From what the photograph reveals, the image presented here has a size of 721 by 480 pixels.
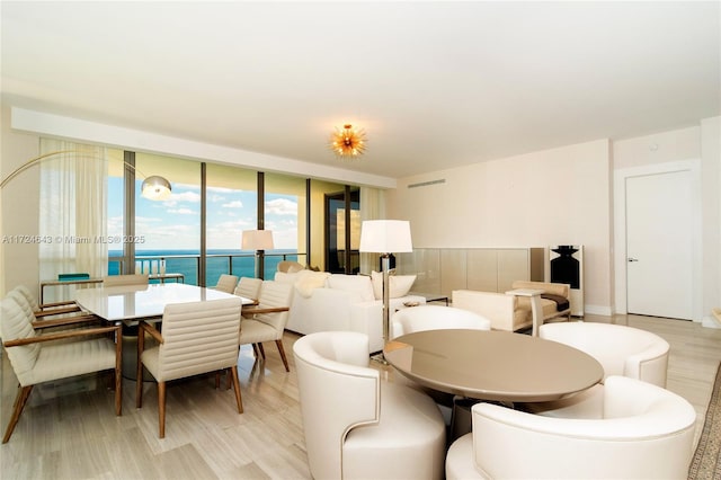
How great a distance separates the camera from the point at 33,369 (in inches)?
83.8

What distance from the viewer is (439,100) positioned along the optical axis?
3939 mm

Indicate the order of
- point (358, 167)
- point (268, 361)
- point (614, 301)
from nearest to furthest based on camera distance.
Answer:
point (268, 361), point (614, 301), point (358, 167)

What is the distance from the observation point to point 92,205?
4883mm

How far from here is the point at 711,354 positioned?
11.7 ft

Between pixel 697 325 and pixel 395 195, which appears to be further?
pixel 395 195

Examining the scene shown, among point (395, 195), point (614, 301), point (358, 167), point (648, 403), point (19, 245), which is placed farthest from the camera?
point (395, 195)

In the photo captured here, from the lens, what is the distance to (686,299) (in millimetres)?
5027

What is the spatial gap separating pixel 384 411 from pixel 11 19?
3719 millimetres

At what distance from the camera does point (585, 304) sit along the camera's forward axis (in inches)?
224

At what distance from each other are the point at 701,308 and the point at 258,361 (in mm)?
6016

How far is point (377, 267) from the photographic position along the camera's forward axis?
8.83 m

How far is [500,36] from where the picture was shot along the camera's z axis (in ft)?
8.89

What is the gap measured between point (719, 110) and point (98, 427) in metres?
7.12

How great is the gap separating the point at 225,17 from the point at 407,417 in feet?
9.33

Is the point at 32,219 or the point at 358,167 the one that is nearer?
the point at 32,219

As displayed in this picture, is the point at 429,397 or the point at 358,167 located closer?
the point at 429,397

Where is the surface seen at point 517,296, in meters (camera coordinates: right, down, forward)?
(1.85, 0.67, 4.03)

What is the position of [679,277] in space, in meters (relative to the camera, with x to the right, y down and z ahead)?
(4.72, 0.56, 5.07)

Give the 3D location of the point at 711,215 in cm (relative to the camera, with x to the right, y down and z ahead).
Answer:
(466, -32, 455)

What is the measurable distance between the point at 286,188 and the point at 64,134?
144 inches

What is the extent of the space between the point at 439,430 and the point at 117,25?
11.3ft

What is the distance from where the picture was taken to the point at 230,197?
640cm
